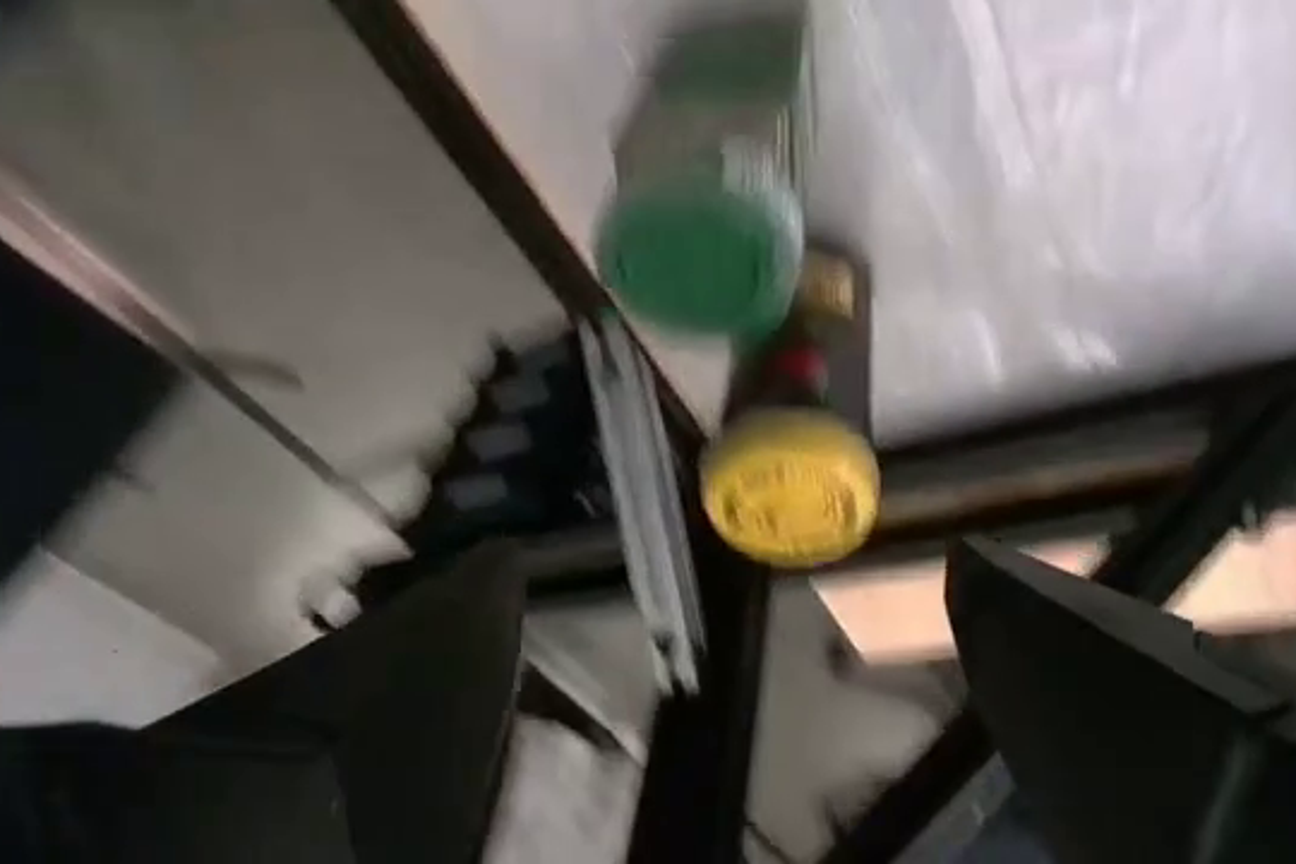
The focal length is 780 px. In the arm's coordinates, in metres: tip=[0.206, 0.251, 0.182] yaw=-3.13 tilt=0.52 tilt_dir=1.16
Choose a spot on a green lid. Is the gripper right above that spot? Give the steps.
Green lid: at (694, 243)
Going straight down, the gripper lands at: (815, 210)
Error right in the picture ≈ -0.024 m
Error up in the picture ≈ -0.003 m
Picture right, in the arm's axes = (cos(yaw), sin(yaw)) = (cos(-3.13), sin(-3.13)) = (-1.000, -0.012)
Picture up, in the arm's axes = (-sin(yaw), cos(yaw)) = (0.012, -1.000)
Move = error right * picture right + error up * picture up = -0.024 * (-1.000, -0.012) + (-0.003) * (0.012, -1.000) = (0.024, 0.003) m
Goal = tip + move = (0.206, 0.251) + (0.024, 0.003) = (0.230, 0.254) m
Distance to move = sqrt(0.024^2 + 0.003^2) = 0.024 m
Lined up (within 0.02 m)? 0.024 >= 0.02, so no
